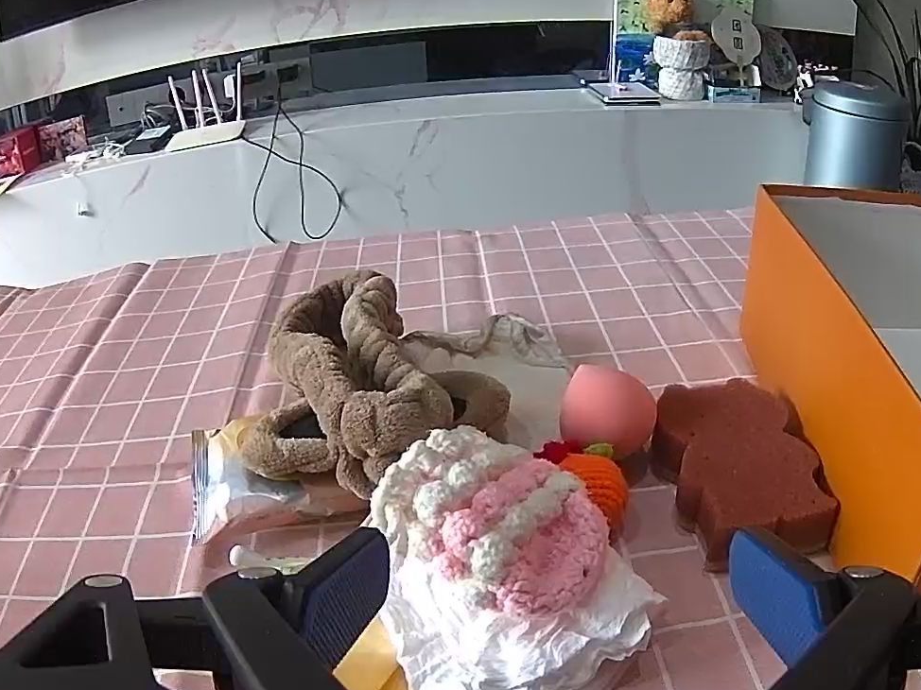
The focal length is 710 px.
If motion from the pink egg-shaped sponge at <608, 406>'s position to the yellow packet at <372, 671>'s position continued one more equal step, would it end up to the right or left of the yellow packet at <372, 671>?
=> Left
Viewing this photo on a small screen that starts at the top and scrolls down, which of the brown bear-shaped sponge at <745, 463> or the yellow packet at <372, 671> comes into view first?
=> The brown bear-shaped sponge
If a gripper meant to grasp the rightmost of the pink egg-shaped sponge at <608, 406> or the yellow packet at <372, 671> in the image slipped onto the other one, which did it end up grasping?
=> The yellow packet
